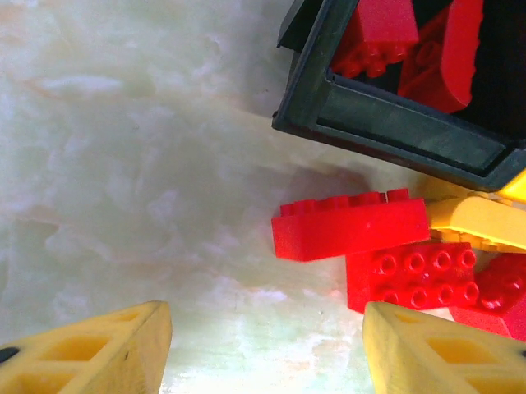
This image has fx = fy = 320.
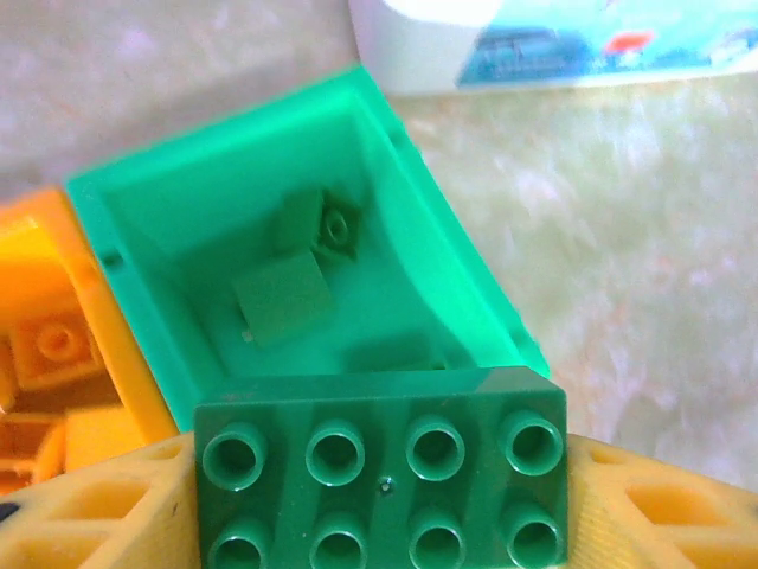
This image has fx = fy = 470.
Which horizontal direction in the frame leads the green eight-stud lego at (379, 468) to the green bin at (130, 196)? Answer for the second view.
left

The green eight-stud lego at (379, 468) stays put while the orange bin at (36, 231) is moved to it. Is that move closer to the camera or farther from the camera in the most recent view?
closer

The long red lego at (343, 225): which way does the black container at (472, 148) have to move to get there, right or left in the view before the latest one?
left

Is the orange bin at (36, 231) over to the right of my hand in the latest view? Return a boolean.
false

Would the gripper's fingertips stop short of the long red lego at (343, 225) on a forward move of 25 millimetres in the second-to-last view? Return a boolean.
true

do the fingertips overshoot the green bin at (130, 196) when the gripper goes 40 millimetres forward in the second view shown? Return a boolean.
false

